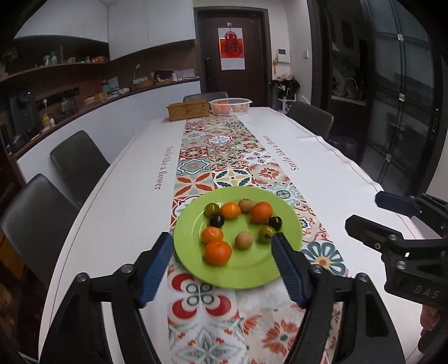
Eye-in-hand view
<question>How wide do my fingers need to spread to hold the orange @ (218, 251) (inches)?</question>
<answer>1.5in</answer>
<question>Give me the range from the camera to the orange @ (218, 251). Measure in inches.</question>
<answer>9.1in</answer>
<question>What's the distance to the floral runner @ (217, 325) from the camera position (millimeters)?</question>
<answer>176mm</answer>
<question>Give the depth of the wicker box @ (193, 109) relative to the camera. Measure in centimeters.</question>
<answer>95.1cm</answer>
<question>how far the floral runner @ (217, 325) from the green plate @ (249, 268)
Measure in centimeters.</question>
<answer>9.7cm</answer>
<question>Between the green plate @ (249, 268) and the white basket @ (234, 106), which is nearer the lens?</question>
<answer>the green plate</answer>
